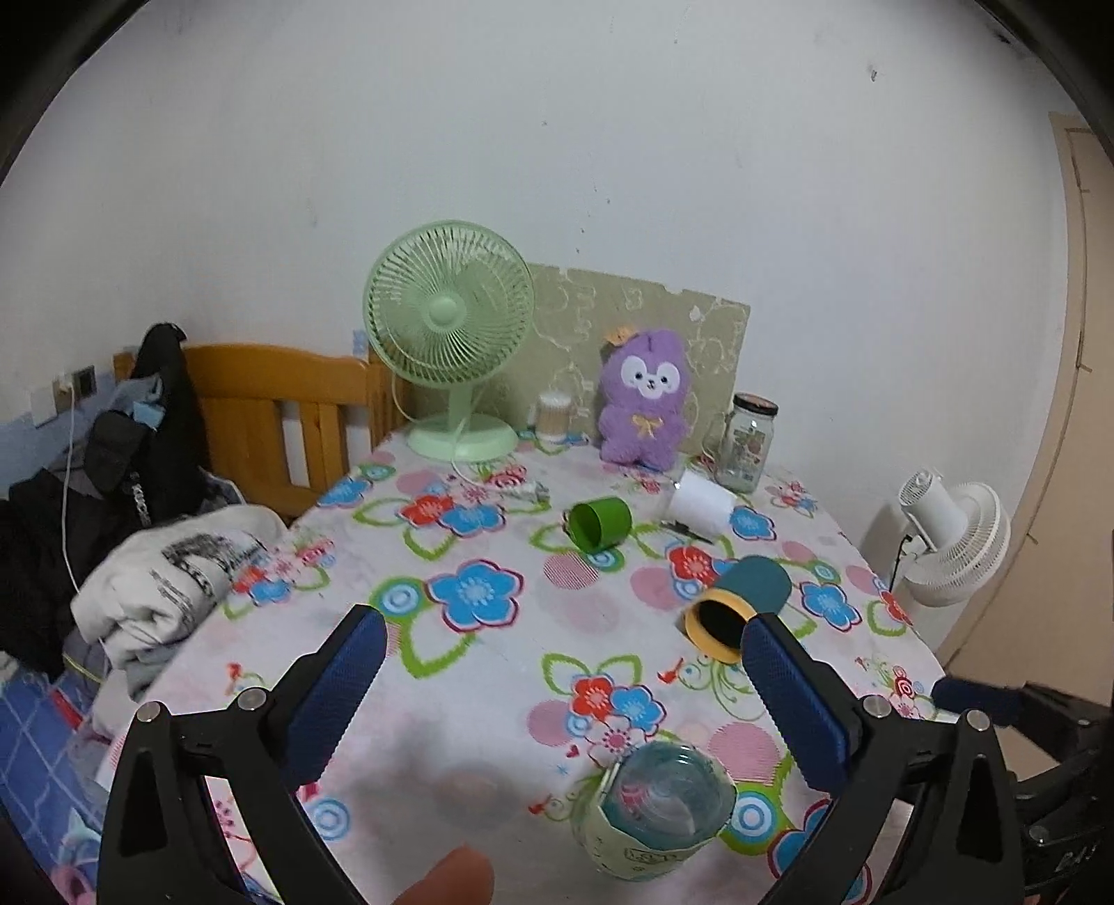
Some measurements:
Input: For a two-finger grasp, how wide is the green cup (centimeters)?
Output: roughly 5.0 centimetres
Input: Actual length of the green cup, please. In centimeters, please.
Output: It's 7.1 centimetres long.
